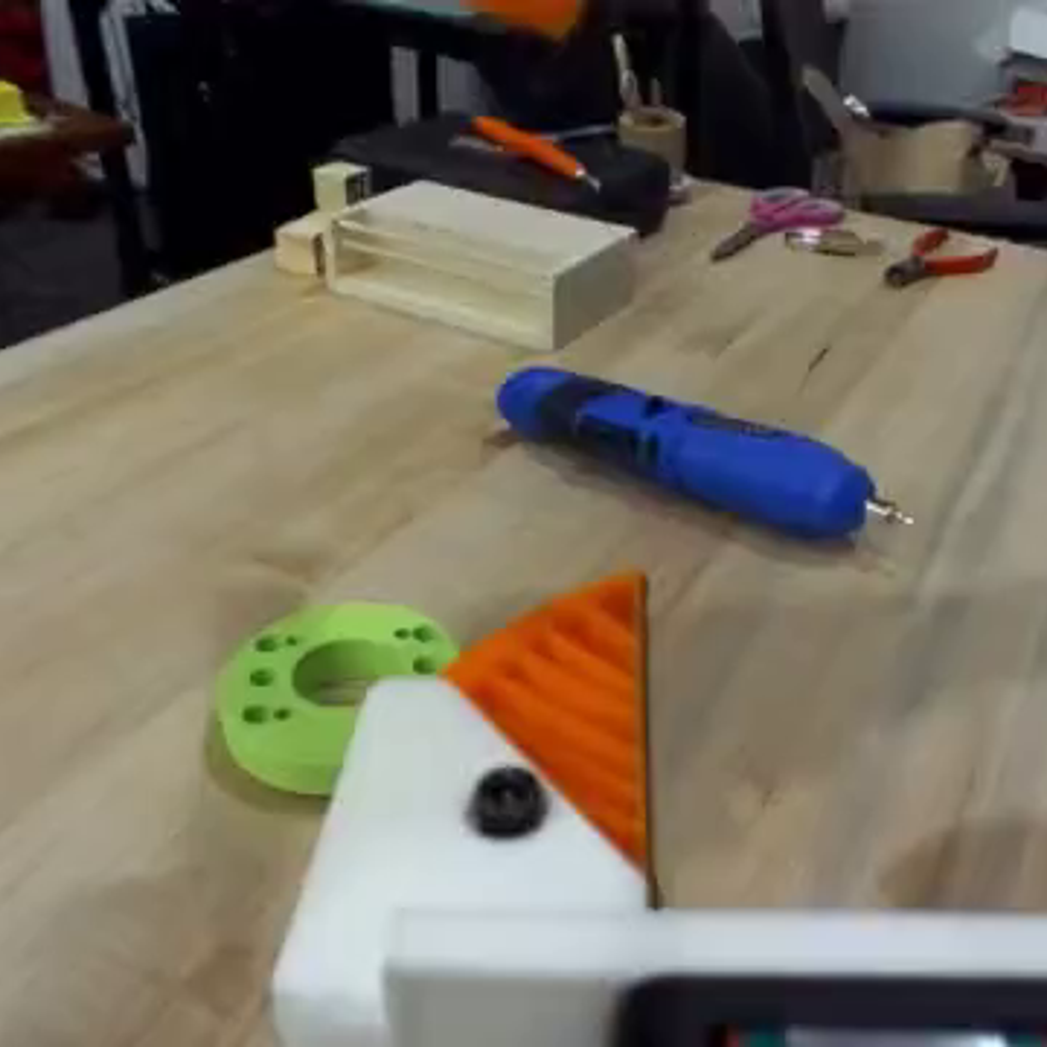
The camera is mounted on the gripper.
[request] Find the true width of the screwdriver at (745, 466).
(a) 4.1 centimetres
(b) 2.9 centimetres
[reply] (a) 4.1 centimetres
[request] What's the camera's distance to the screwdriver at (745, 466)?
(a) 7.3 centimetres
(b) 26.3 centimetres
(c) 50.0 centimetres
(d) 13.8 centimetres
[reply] (c) 50.0 centimetres
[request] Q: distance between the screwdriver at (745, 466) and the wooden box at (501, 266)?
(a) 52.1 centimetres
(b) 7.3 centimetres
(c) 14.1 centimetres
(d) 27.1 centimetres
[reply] (d) 27.1 centimetres
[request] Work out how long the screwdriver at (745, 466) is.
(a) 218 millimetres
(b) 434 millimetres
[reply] (a) 218 millimetres
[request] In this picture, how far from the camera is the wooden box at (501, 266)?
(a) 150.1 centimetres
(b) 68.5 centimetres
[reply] (b) 68.5 centimetres
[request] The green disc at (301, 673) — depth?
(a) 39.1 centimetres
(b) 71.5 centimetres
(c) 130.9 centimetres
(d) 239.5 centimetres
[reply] (a) 39.1 centimetres
